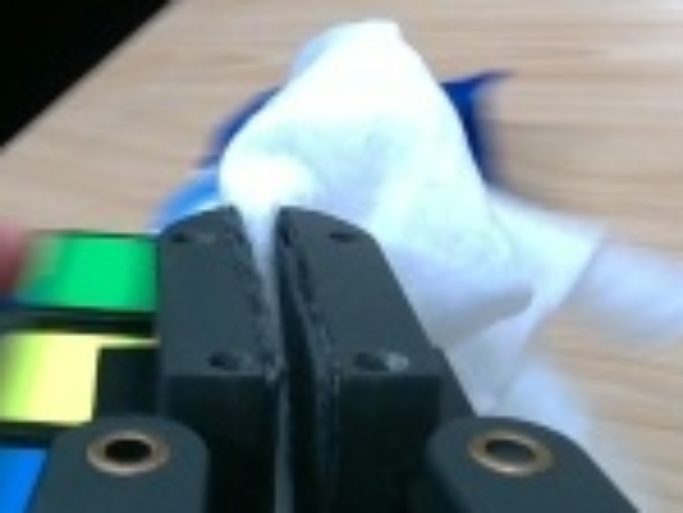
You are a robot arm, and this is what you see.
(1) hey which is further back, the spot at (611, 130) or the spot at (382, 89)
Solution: the spot at (611, 130)
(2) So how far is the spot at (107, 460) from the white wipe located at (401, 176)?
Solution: around 6.8 cm
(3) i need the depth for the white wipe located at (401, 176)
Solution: around 12.8 cm
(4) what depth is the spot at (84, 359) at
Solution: around 12.0 cm
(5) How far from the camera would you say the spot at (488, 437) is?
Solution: around 7.5 cm
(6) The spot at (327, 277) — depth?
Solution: around 9.0 cm
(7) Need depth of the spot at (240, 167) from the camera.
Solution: around 12.2 cm
